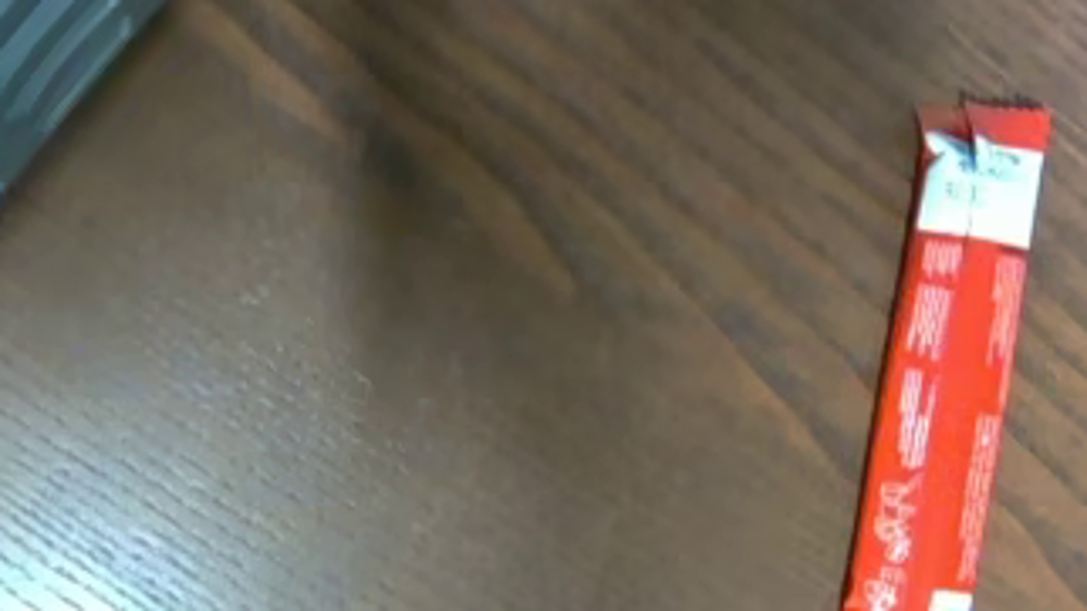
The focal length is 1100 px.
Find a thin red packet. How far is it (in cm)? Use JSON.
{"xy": [984, 140], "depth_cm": 26.3}
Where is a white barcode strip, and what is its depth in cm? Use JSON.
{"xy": [953, 605], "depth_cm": 25.9}
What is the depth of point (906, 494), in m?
0.258
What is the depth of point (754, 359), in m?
0.262
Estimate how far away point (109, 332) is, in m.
0.241
